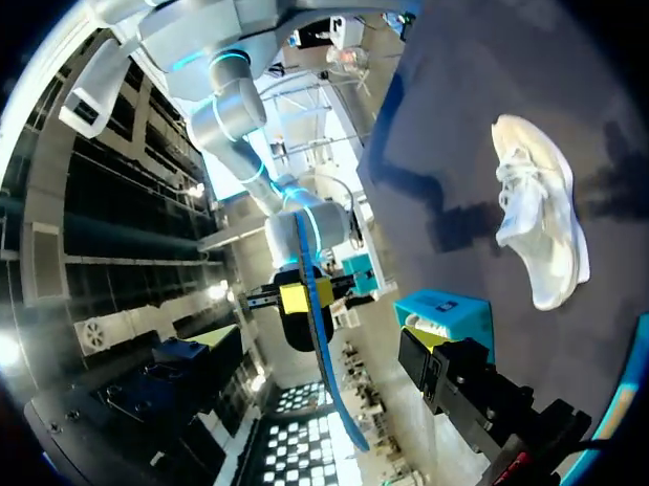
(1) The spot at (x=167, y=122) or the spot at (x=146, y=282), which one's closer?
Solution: spot at (x=146, y=282)
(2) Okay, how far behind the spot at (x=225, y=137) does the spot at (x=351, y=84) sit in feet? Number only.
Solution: 5.9
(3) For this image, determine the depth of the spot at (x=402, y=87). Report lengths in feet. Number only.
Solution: 1.5
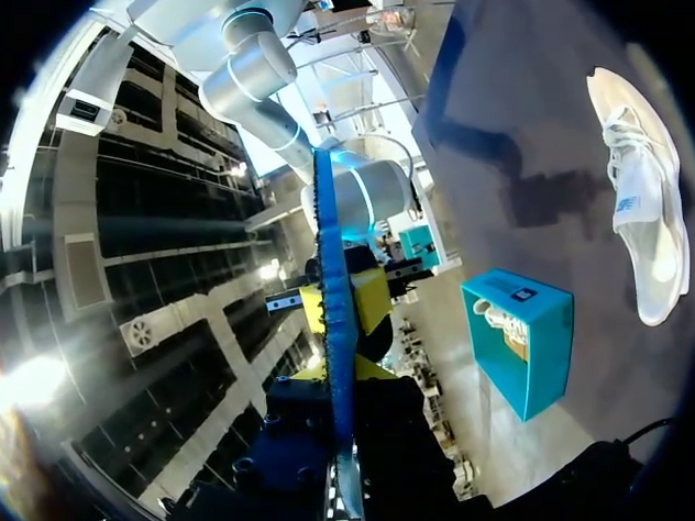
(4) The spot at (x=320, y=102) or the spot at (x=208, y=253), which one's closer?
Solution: spot at (x=320, y=102)
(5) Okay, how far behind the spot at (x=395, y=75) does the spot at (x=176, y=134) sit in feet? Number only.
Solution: 7.5
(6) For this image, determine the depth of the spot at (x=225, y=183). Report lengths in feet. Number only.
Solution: 21.1
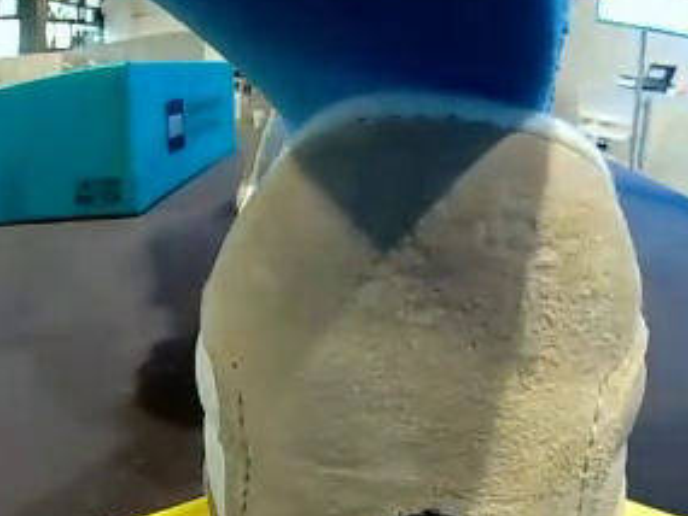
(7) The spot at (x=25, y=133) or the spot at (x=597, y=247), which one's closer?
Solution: spot at (x=597, y=247)
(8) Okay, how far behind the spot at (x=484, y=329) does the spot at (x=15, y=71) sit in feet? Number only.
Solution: 16.2
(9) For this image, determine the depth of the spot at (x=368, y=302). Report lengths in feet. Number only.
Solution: 0.2
